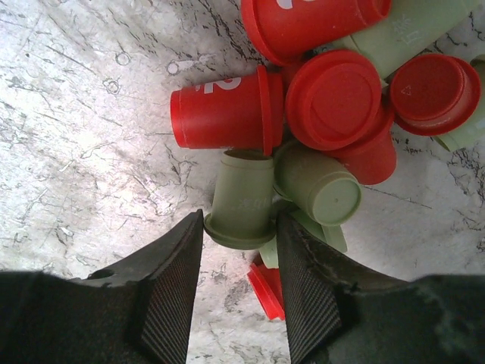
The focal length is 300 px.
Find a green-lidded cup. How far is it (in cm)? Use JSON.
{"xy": [238, 224], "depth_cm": 13.5}
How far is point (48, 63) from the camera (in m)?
0.117
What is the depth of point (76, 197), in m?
0.147
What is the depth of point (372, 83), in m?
0.104
